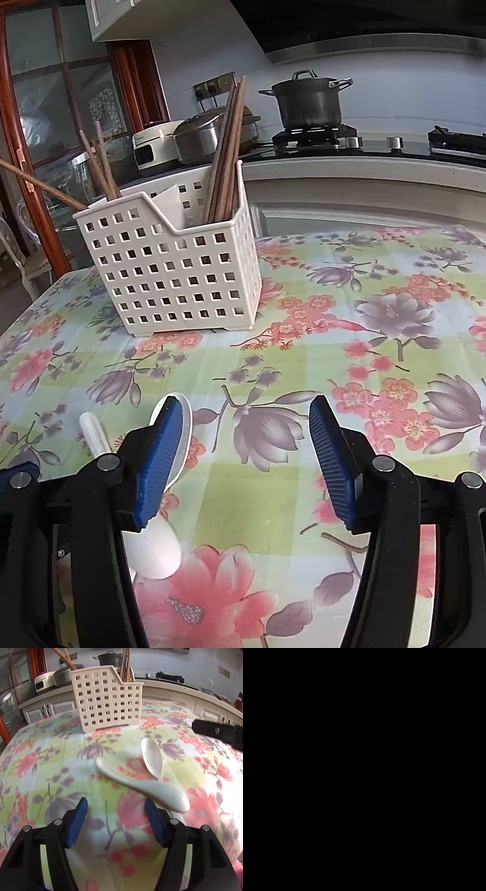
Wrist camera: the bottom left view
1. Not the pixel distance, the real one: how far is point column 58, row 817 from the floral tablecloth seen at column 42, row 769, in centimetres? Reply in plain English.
A straight line from point column 58, row 817 to the floral tablecloth seen at column 42, row 769 would be 10.7 cm long.
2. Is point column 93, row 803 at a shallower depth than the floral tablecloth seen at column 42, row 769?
yes
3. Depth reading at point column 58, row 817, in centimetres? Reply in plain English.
The camera sees point column 58, row 817 at a depth of 12.2 cm.
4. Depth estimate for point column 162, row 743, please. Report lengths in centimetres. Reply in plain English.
Point column 162, row 743 has a depth from the camera of 21.8 cm.
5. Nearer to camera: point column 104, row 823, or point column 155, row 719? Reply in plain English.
Between point column 104, row 823 and point column 155, row 719, the one closer to the camera is point column 104, row 823.
